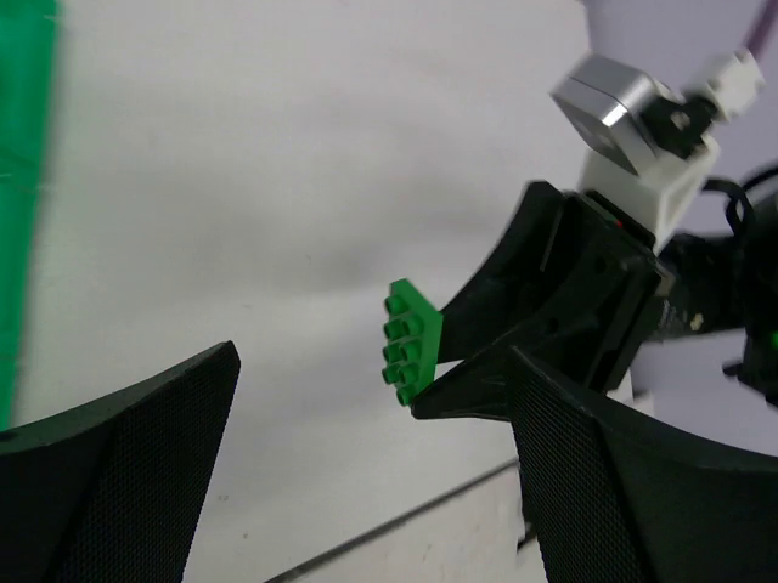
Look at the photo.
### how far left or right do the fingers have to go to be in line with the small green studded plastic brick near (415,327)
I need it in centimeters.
right by 1.8 centimeters

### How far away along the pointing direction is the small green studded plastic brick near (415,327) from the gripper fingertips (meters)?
approximately 0.042 meters

